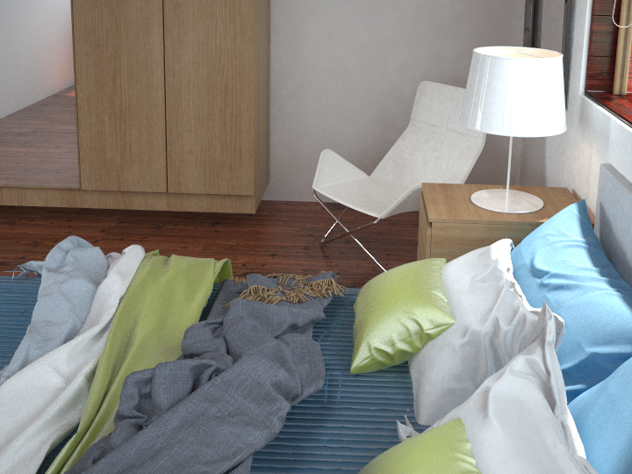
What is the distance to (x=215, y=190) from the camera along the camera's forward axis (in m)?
3.91

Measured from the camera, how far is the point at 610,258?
2560 mm

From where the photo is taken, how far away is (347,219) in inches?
167

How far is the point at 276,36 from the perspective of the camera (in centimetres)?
419

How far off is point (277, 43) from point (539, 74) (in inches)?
76.6

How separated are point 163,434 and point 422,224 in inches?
61.6

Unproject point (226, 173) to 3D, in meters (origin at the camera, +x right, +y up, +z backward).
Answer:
(-0.45, 0.32, -3.87)

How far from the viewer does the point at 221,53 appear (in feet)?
12.0

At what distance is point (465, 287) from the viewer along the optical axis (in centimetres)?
225

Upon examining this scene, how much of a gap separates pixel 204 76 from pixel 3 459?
2.27 meters

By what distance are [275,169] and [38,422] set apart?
2.71m

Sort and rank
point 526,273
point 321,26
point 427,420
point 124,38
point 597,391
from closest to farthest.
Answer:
point 597,391, point 427,420, point 526,273, point 124,38, point 321,26

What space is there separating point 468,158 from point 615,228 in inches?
46.5

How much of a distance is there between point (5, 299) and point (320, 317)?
1.07m

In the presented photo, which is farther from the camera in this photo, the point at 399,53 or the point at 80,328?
the point at 399,53

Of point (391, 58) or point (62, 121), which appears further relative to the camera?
point (391, 58)

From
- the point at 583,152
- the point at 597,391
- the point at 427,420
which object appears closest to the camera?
the point at 597,391

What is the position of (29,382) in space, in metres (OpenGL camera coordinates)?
(-0.72, -0.35, -2.06)

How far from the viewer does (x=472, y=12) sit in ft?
13.3

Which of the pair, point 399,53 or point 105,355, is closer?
point 105,355

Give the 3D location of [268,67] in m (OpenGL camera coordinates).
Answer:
(-0.27, 0.93, -4.15)

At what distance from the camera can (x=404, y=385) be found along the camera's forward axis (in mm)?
2181

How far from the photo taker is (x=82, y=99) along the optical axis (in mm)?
3788
